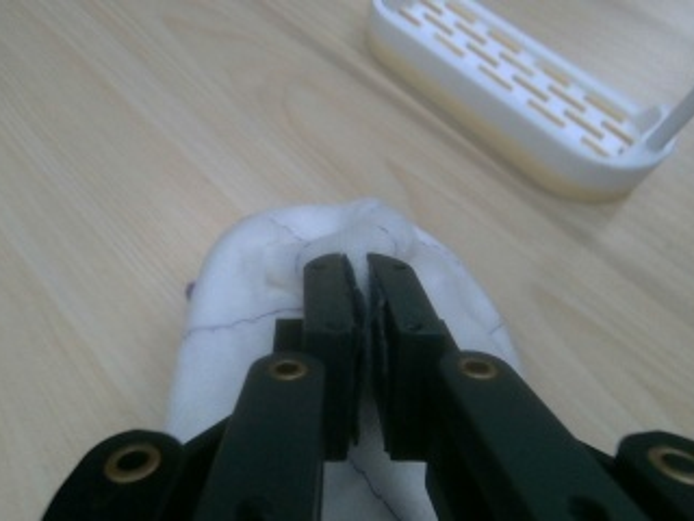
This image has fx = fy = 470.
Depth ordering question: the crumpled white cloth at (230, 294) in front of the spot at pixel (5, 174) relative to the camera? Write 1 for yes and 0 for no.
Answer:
1
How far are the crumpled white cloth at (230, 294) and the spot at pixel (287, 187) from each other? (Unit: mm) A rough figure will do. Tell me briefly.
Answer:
Around 92 millimetres, point to point.
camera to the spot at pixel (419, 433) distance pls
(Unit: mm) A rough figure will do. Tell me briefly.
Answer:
Somewhere near 80 millimetres.
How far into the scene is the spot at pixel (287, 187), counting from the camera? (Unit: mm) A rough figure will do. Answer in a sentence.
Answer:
The depth is 214 millimetres.
